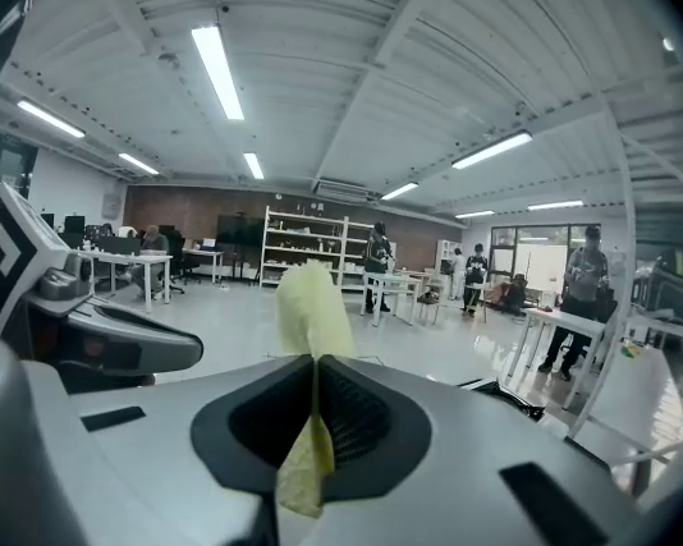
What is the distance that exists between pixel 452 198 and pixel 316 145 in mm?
3762

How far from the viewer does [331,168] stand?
3.742 meters

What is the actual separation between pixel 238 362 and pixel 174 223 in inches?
178.92

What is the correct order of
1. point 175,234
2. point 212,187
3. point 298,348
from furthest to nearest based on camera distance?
1. point 212,187
2. point 175,234
3. point 298,348

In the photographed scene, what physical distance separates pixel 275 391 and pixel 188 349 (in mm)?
100

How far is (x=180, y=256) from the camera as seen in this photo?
11.015 ft

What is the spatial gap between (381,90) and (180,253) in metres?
4.623

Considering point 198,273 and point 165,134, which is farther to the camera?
point 198,273

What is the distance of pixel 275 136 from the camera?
255.5 cm

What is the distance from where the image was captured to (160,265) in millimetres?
2224

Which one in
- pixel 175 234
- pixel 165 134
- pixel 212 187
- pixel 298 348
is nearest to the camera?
pixel 298 348

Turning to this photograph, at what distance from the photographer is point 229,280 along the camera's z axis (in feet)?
14.464

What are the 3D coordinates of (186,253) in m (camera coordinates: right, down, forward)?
(-3.660, -0.425, 3.708)

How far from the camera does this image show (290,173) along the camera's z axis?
13.073ft

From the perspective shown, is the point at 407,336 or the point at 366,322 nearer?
the point at 407,336

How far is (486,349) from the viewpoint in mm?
2378

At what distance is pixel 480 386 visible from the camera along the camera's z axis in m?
0.515

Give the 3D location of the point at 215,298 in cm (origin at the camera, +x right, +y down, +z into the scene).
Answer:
(-224.8, 48.6, 303.0)

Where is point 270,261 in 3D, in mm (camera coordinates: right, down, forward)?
(-1748, -279, 4542)

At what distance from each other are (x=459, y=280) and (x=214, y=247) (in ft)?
21.592

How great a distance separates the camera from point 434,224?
542.5 cm

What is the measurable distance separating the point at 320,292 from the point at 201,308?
3170mm

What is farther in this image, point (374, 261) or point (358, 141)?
point (374, 261)
